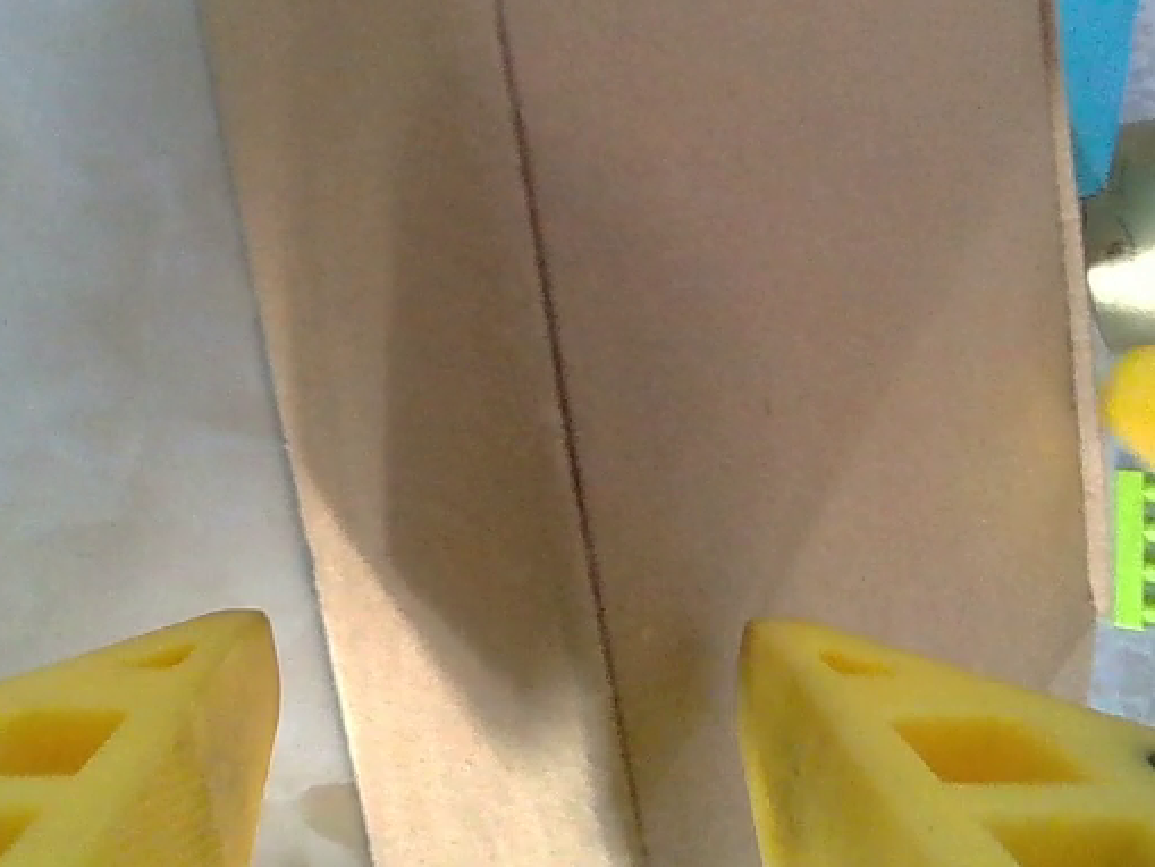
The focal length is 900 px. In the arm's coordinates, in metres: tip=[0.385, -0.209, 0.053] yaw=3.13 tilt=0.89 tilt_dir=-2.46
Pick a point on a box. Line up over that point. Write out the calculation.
Box: at (643, 100)
Spot straight below the gripper: (507, 660)
Error right in the image: about 0.005 m
Error up in the image: about 0.058 m
Image right, in the arm's axes = (cos(yaw), sin(yaw)) = (cos(3.13), sin(3.13)) = (-1.000, 0.012)
Image up, in the arm's axes = (-sin(yaw), cos(yaw)) = (-0.012, -1.000)
Move = error right * image right + error up * image up = 0.005 * (-1.000, 0.012) + 0.058 * (-0.012, -1.000) = (-0.006, -0.058) m
Goal = tip + move = (0.385, -0.209) + (-0.006, -0.058) = (0.379, -0.267) m
Distance to move = sqrt((-0.006)^2 + (-0.058)^2) = 0.058 m
Already lined up (within 0.02 m)? 0.058 >= 0.02, so no
